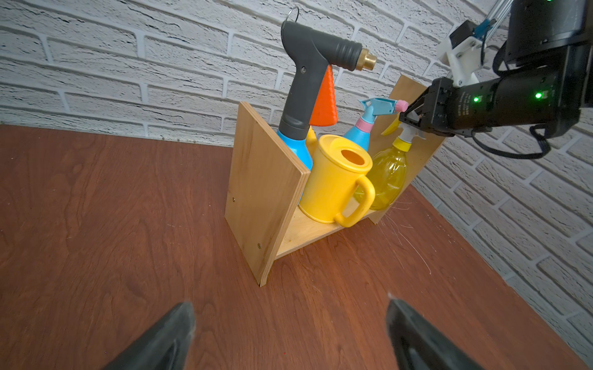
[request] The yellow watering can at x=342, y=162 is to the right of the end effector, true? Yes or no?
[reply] yes
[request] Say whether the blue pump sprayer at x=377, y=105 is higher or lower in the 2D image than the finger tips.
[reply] In the 2D image, the blue pump sprayer at x=377, y=105 appears higher than the finger tips.
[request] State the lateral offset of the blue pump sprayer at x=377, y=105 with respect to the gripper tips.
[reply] Probably 148 millimetres to the right.
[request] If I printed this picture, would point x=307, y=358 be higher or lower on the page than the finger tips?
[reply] Point x=307, y=358 is lower in the picture.
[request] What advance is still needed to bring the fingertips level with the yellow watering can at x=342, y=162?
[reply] 226 millimetres more.
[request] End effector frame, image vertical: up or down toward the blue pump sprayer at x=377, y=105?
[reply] Move up in the image.
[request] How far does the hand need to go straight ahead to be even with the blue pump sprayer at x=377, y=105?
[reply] Approximately 319 millimetres.
